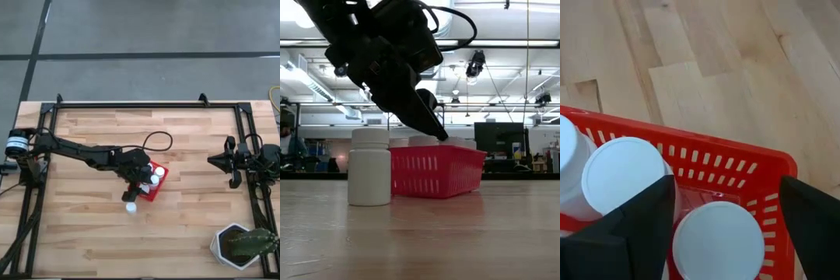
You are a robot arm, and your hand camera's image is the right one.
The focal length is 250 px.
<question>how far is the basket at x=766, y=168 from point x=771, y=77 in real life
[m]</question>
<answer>0.116 m</answer>
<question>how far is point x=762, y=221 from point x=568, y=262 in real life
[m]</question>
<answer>0.129 m</answer>
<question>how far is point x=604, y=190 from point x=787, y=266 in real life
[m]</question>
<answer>0.092 m</answer>
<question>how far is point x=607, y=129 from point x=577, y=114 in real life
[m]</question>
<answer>0.017 m</answer>
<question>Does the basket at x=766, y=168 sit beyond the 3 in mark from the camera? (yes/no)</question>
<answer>yes</answer>
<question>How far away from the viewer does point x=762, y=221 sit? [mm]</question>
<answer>149 mm</answer>
